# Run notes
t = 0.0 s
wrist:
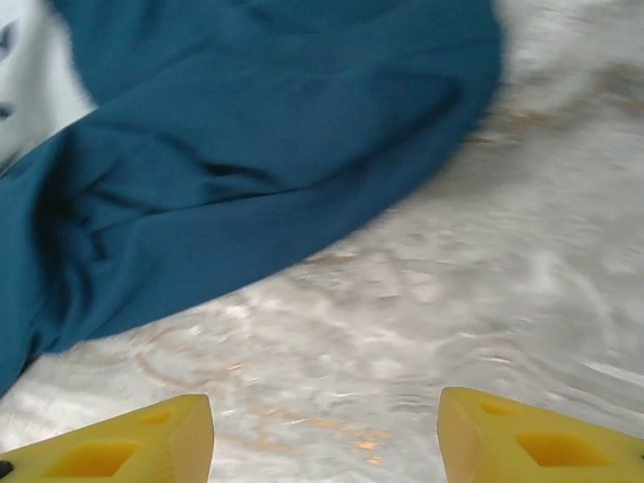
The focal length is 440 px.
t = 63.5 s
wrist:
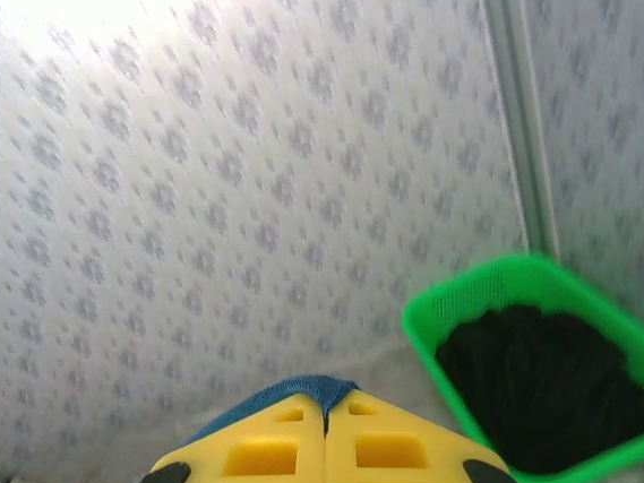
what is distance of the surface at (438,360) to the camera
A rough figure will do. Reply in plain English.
0.68 m.

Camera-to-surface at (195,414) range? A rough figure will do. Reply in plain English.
Estimated at 0.88 m.

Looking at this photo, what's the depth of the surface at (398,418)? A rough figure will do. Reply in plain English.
About 0.08 m.

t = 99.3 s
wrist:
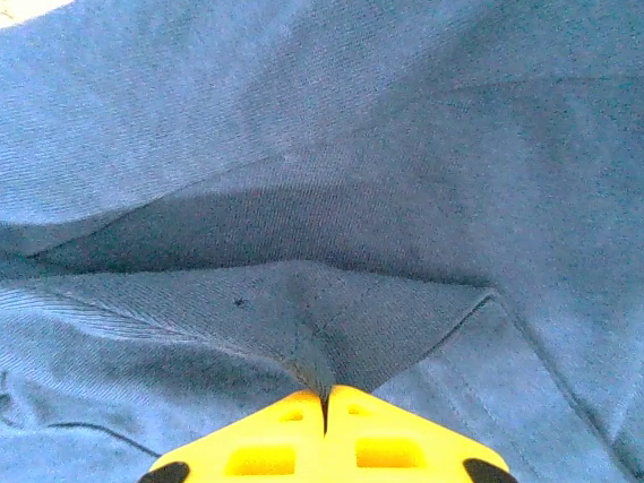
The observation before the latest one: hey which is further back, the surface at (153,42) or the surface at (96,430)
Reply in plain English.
The surface at (96,430), it's more distant.

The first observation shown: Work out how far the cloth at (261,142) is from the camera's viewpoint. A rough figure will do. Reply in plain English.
Approximately 0.21 m.

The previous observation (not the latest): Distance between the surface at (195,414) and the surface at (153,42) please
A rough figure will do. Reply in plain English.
Around 0.68 m, point to point.

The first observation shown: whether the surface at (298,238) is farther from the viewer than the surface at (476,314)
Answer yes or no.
Yes

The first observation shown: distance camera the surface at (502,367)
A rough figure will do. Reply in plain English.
Close to 0.17 m.

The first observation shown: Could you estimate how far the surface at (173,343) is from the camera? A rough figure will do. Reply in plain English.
I'd say 0.23 m.

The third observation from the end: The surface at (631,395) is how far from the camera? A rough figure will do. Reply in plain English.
Maybe 0.15 m.

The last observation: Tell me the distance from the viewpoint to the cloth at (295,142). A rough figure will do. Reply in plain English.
Around 0.11 m.

